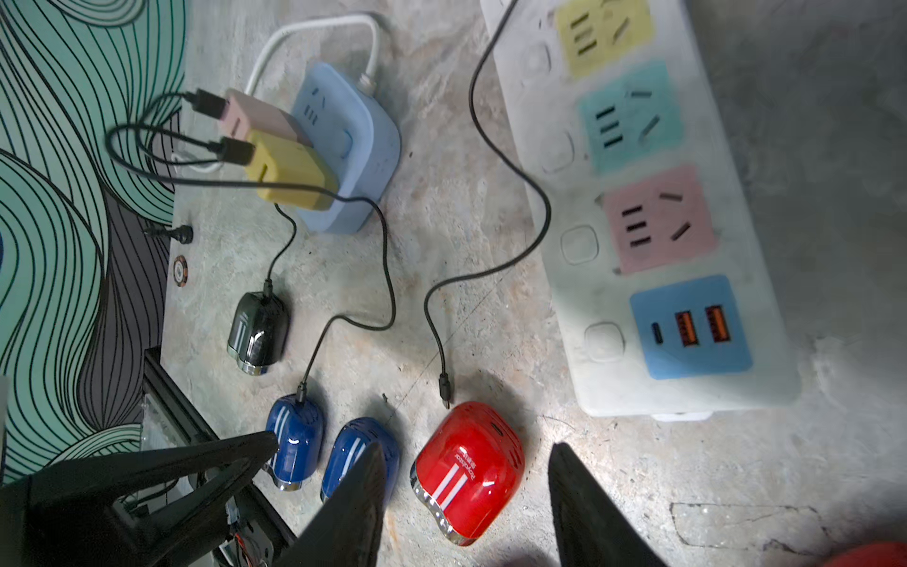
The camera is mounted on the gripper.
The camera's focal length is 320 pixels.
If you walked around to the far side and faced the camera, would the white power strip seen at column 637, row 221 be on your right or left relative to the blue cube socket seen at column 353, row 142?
Left.
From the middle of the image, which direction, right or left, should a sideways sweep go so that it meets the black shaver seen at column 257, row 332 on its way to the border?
Left.
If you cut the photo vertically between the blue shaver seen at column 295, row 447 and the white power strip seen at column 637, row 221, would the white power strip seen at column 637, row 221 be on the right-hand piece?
Yes.
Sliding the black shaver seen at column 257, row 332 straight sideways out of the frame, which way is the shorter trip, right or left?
Left.
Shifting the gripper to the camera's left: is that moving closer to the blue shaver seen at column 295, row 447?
Yes.
